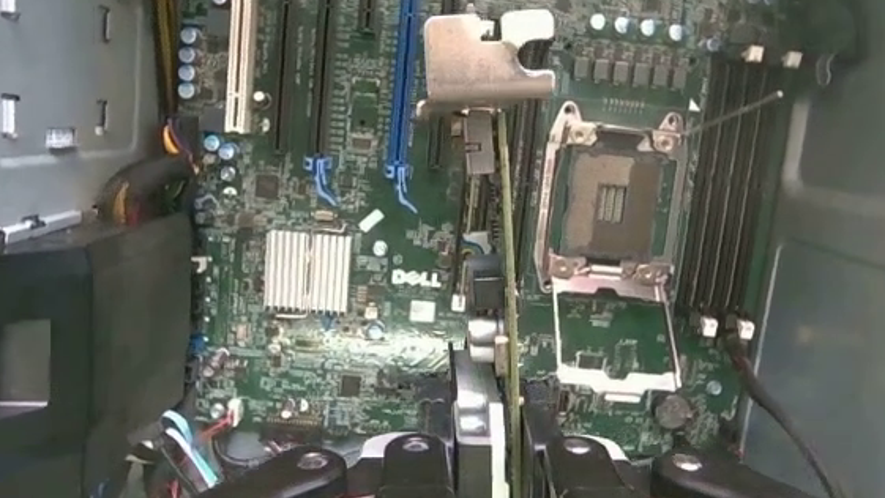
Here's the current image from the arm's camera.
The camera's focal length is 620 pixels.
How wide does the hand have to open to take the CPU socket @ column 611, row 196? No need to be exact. 8cm
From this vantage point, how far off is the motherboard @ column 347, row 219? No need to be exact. 33cm
